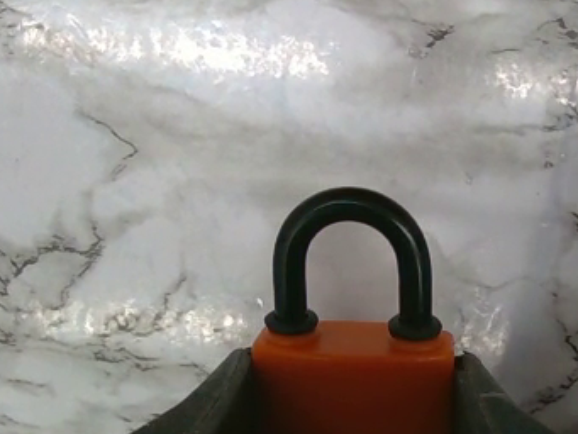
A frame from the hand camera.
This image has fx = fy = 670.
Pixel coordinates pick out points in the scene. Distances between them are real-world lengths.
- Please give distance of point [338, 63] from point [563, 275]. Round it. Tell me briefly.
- 8 centimetres or so.
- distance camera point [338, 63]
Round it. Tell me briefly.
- The camera is 17 centimetres from point [338, 63].
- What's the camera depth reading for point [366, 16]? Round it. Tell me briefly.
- Looks like 17 centimetres.
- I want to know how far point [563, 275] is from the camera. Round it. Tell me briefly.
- It's roughly 17 centimetres from the lens.
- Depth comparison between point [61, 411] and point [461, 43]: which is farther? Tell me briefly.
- The more distant is point [61, 411].
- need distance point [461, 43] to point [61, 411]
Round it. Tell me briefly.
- I get 15 centimetres.
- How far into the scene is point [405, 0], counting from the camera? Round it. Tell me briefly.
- That's 17 centimetres.
